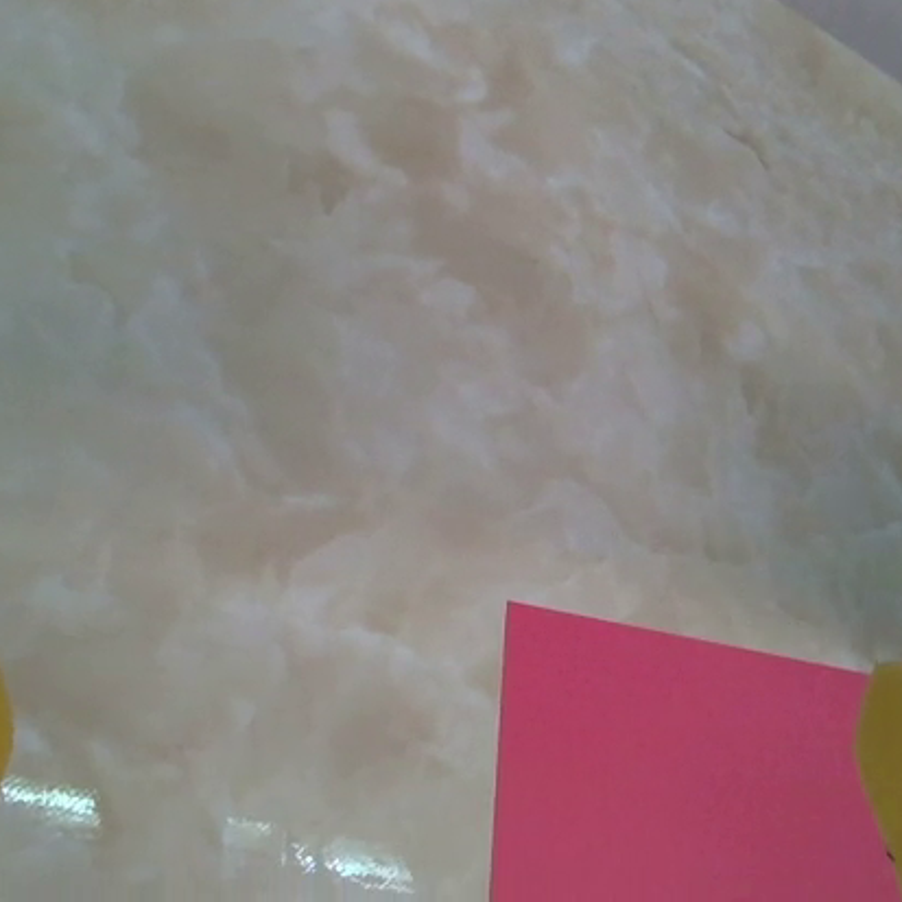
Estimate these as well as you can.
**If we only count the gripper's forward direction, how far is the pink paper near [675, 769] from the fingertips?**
Around 11.3 cm forward.

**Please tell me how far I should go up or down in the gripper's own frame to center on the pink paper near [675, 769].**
The gripper should go 14.6 cm down.

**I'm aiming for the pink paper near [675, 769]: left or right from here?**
right

